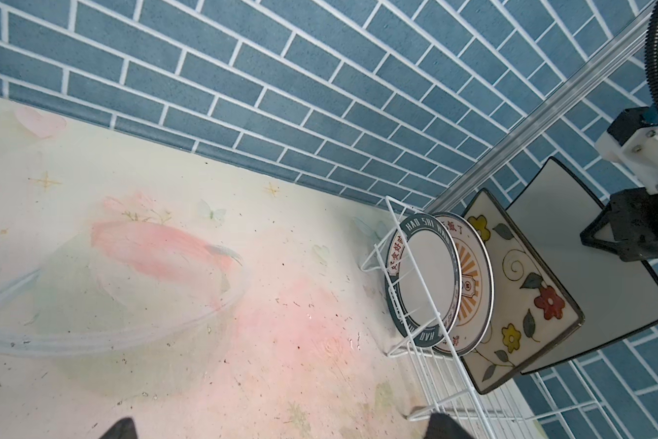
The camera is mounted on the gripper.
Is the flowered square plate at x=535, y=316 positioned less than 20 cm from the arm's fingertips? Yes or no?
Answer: No.
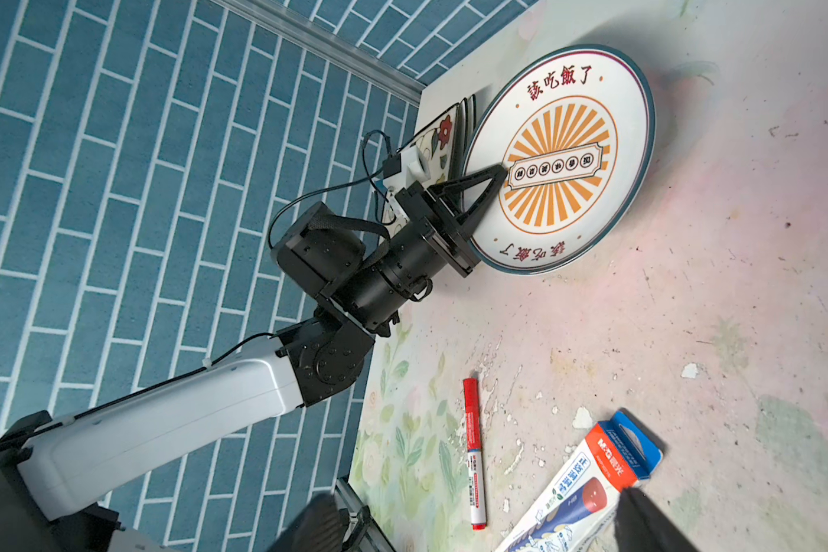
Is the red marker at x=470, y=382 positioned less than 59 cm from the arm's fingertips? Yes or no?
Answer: Yes.
